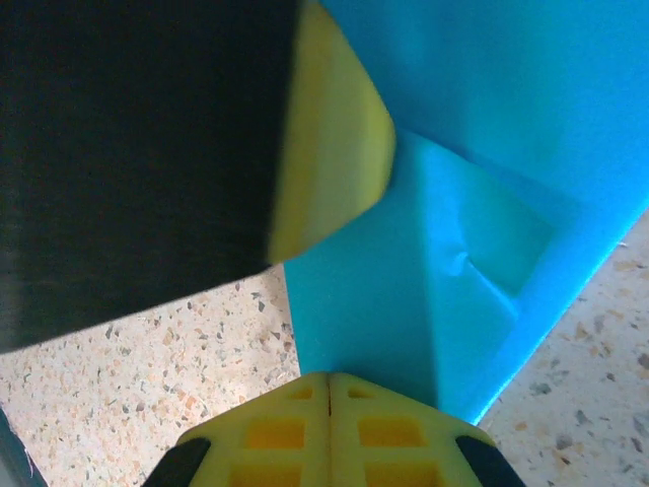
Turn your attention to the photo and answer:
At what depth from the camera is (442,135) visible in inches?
3.39

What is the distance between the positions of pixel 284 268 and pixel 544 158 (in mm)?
61

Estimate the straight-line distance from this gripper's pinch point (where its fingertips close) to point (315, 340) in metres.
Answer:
0.013

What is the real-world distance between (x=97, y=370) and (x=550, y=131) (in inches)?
6.12

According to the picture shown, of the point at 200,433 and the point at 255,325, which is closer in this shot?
the point at 200,433

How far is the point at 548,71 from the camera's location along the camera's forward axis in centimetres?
7.6

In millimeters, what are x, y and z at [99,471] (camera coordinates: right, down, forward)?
(-78, 77, 136)

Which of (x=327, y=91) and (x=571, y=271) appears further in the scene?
(x=571, y=271)

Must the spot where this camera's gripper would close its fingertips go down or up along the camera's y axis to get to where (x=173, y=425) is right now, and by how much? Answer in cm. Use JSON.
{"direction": "down", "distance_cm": 2.0}

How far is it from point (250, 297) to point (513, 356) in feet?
0.218

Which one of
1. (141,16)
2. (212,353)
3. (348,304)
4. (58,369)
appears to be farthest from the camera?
(58,369)

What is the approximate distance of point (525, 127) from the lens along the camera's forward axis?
0.078 m

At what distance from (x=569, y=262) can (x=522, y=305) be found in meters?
0.012

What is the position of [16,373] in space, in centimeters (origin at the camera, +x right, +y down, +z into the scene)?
(-13.2, 5.4, 16.7)

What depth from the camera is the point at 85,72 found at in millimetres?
41

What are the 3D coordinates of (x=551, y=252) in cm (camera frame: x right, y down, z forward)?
(4.3, 0.1, 7.6)

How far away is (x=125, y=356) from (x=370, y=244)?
9.8 centimetres

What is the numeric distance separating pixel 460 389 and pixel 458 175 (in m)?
0.045

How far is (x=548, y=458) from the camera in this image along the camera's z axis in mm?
74

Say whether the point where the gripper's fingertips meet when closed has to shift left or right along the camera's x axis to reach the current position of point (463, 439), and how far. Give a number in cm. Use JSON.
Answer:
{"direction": "right", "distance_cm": 2.1}

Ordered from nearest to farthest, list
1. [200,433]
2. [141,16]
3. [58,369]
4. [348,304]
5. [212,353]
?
1. [141,16]
2. [200,433]
3. [348,304]
4. [212,353]
5. [58,369]

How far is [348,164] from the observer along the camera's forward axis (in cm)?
6.2

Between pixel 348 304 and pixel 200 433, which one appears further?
pixel 348 304

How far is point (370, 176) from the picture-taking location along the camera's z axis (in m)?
0.072

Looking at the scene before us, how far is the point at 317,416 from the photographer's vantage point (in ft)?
0.232

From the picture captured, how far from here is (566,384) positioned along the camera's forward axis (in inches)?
2.88

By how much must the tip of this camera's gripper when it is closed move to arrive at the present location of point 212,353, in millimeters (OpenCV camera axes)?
(-34, -4, 22)
